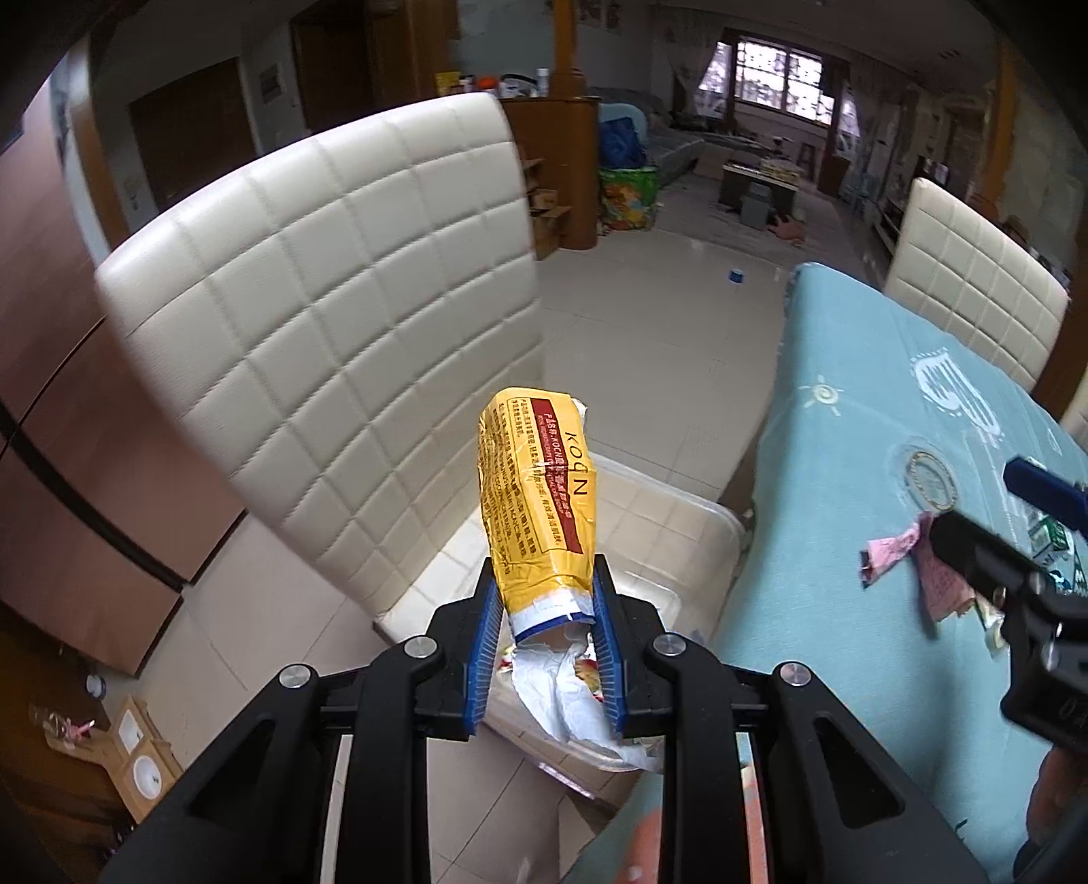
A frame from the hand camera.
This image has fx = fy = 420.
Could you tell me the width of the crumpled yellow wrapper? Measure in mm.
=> approximately 31 mm
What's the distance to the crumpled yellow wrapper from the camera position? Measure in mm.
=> approximately 109 mm
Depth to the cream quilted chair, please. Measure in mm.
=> approximately 265 mm
